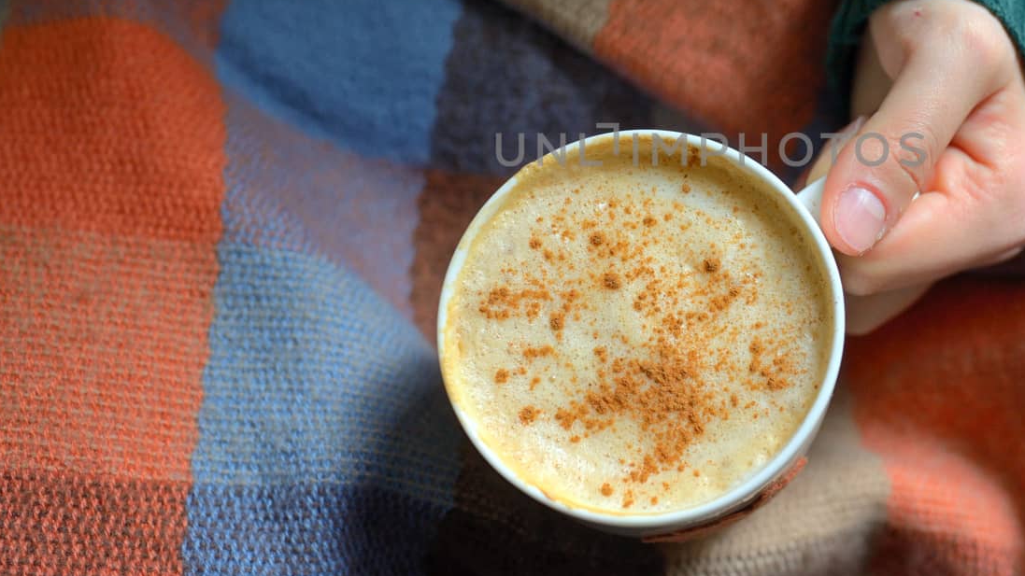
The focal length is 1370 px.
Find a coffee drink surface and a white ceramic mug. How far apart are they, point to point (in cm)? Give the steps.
Coffee drink surface: at (637, 327), depth ≈ 32.3 cm
White ceramic mug: at (754, 479), depth ≈ 30.1 cm
Gap in the image plane ≈ 4.1 cm
Depth gap = 32.3 − 30.1 = 2.2 cm
Total distance = √(gap in the image plane² + depth gap²) = √(4.1² + 2.2²) = 4.7 cm
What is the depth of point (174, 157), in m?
0.362
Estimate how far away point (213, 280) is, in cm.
35.4
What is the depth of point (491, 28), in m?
0.410
